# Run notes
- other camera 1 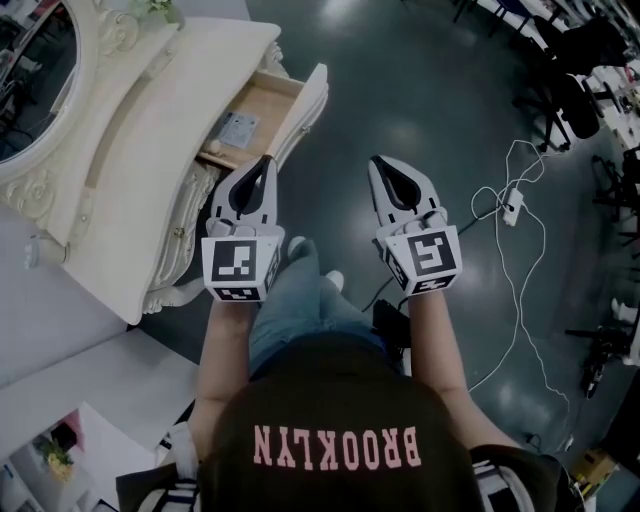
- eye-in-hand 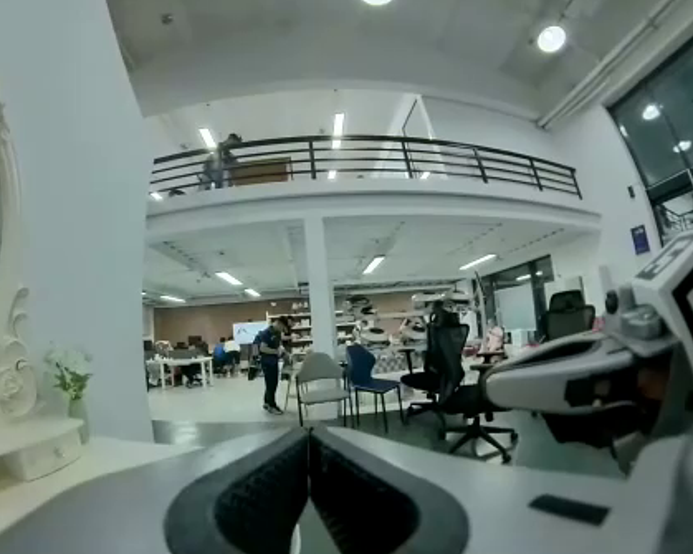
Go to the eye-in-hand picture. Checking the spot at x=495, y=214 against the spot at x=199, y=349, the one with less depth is the spot at x=495, y=214.
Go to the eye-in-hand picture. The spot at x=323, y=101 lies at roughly four hundred centimetres from the camera.
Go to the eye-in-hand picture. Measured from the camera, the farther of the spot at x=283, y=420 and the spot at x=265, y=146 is the spot at x=265, y=146.
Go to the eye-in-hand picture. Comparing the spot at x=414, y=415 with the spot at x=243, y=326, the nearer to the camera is the spot at x=414, y=415.
